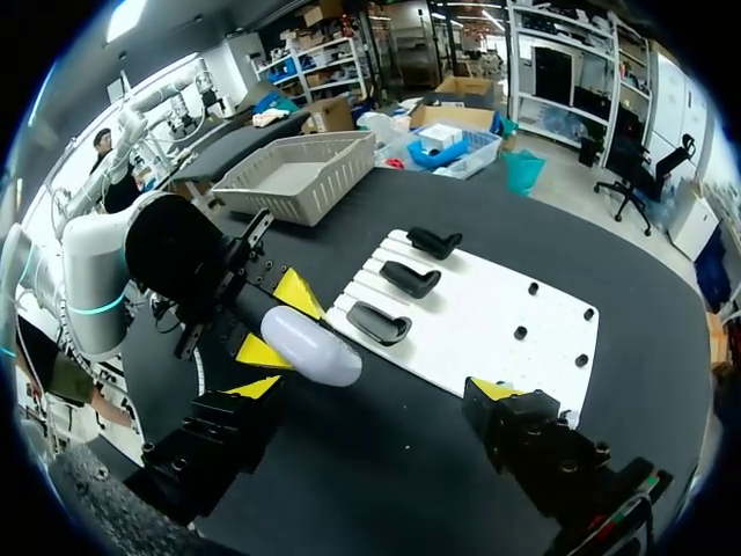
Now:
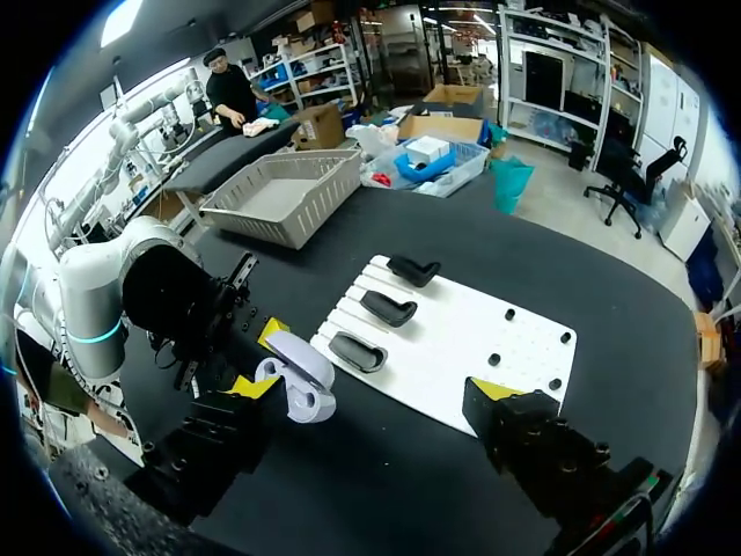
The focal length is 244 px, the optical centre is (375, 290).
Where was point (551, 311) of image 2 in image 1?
[573, 288]
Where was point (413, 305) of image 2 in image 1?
[436, 274]
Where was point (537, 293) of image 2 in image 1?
[558, 270]
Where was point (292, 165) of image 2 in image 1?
[305, 148]
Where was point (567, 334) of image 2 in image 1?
[590, 311]
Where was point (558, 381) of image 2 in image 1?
[585, 357]
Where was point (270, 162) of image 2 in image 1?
[282, 146]
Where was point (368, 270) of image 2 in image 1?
[386, 244]
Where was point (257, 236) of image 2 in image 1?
hidden
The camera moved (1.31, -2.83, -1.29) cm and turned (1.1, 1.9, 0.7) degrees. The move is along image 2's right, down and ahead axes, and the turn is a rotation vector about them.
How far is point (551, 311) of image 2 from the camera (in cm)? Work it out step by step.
Match in image 1: (573, 288)
Lens distortion: too large to triangulate
Estimated depth ~ 25.7 cm
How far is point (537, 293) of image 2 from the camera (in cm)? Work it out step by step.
Match in image 1: (558, 270)
Lens distortion: too large to triangulate
Estimated depth ~ 27.5 cm
